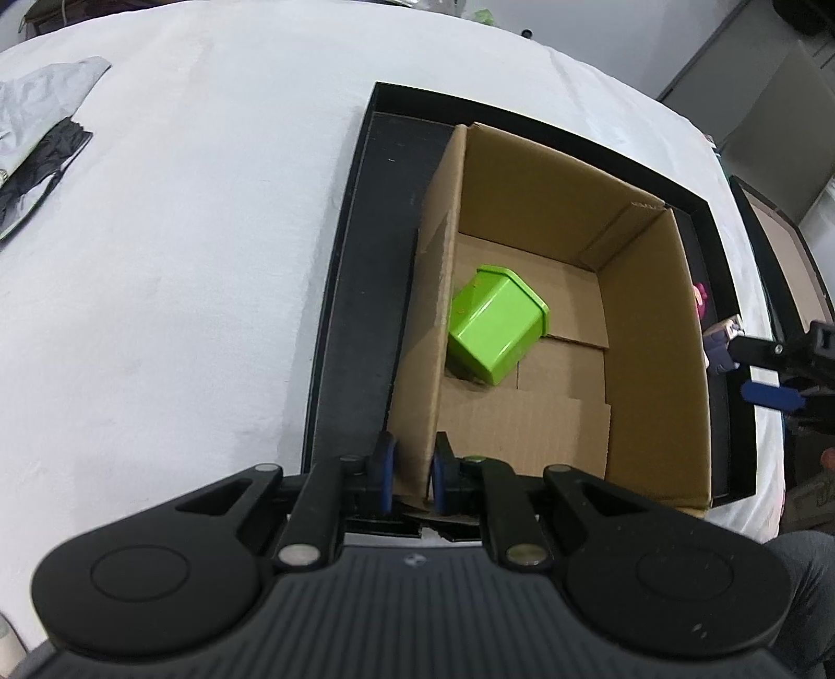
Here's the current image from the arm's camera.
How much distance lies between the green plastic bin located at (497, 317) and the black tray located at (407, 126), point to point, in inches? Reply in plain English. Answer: The green plastic bin located at (497, 317) and the black tray located at (407, 126) sit about 8.9 inches from each other.
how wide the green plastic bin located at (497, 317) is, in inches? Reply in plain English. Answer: In reality, the green plastic bin located at (497, 317) is 2.3 inches wide.
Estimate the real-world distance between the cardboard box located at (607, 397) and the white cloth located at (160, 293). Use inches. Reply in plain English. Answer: From the cardboard box located at (607, 397) to the white cloth located at (160, 293) it is 12.9 inches.
